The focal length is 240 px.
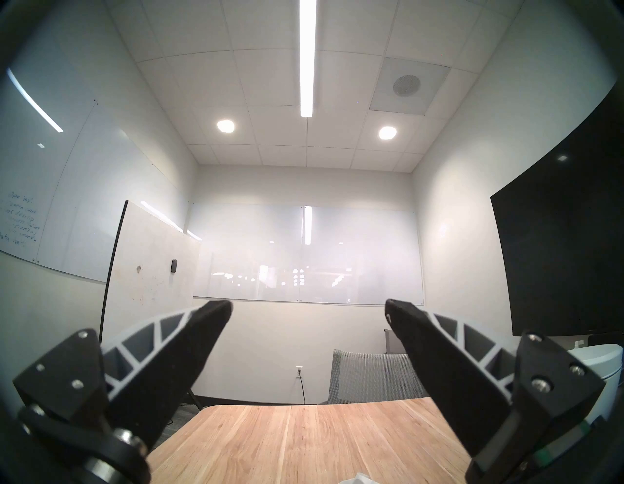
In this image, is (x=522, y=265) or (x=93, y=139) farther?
(x=93, y=139)

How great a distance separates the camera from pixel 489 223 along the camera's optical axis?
5.692 ft

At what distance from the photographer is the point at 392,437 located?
0.599 m

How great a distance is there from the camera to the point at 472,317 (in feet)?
6.170

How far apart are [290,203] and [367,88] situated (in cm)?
162.4

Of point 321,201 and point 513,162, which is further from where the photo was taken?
point 321,201

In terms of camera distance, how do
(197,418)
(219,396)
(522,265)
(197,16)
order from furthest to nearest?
1. (219,396)
2. (197,16)
3. (522,265)
4. (197,418)

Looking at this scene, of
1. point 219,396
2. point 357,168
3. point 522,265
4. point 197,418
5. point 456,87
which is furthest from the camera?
point 357,168

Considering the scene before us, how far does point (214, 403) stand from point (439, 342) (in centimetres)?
311.4

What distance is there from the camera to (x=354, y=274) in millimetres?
2859

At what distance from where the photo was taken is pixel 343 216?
3.104 meters

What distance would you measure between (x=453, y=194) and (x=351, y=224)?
1239 millimetres

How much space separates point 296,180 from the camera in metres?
3.260

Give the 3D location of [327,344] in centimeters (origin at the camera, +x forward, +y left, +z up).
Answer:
(260.0, -19.7, -116.7)

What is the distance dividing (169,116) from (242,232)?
1584 millimetres

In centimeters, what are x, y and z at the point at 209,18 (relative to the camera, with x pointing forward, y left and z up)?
(142.3, 73.9, 163.2)

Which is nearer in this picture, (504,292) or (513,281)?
(513,281)

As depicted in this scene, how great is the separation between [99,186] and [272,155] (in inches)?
78.82

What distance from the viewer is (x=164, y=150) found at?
241.5 cm

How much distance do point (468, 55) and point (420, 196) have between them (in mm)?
1682

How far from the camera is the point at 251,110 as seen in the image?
2354 millimetres

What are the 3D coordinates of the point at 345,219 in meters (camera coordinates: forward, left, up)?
(3.086, -0.460, 0.272)

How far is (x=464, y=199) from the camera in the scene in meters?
2.075
